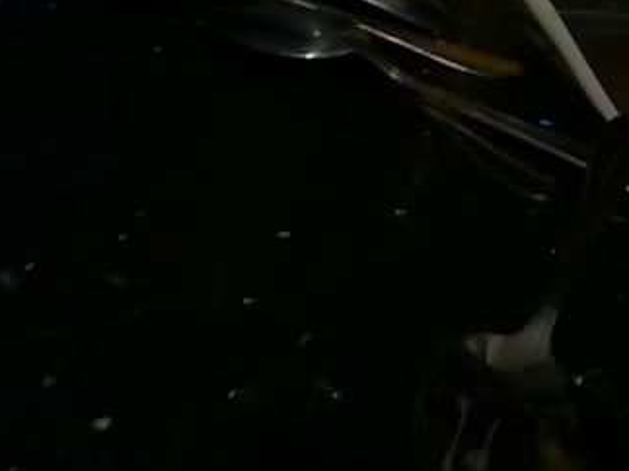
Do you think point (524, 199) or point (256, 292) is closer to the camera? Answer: The nearer one is point (256, 292).
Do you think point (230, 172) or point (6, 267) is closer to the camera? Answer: The nearer one is point (6, 267).
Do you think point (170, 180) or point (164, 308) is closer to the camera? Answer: The nearer one is point (164, 308).
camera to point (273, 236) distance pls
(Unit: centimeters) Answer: Roughly 22.5 cm.
